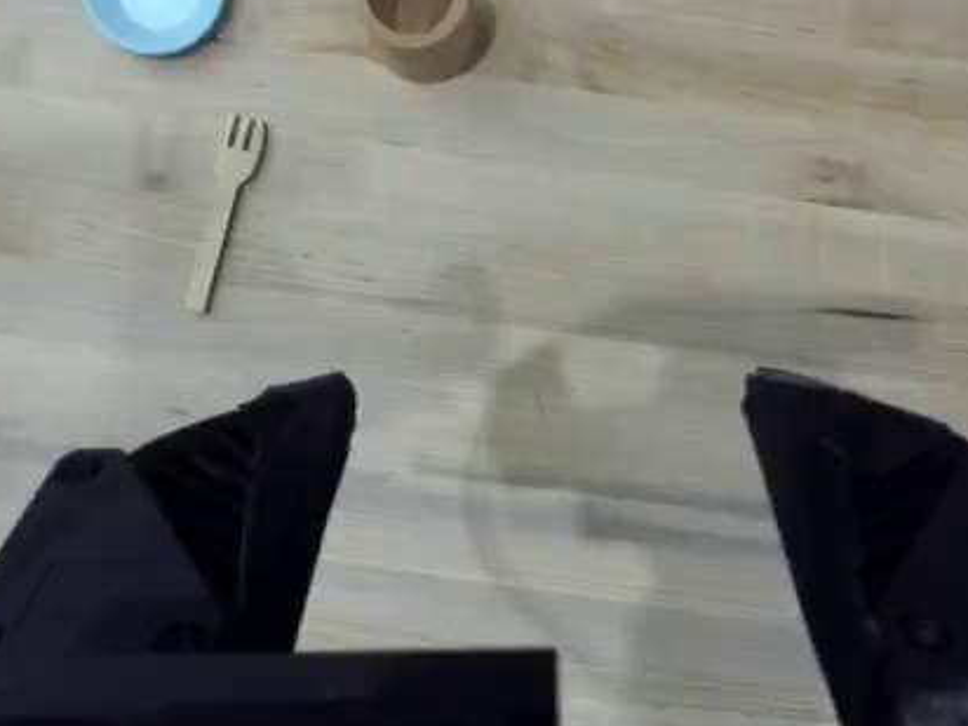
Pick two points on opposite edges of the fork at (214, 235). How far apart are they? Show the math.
True span ≈ 11.3 cm
Edges: (192, 309), (251, 118)
Span in the image = √((251 - 192)² + (309 - 118)²) = 200 px
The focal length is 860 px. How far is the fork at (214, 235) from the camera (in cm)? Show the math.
Distance = focal length × true span / span in the image = 860 × 11.3 / 200 = 48.6 cm
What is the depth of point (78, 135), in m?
0.48
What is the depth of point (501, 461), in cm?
48.6
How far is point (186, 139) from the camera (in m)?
0.48
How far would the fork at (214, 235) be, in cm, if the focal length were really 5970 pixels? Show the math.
Distance = focal length × true span / span in the image = 5970 × 11.3 / 200 = 337.3 cm
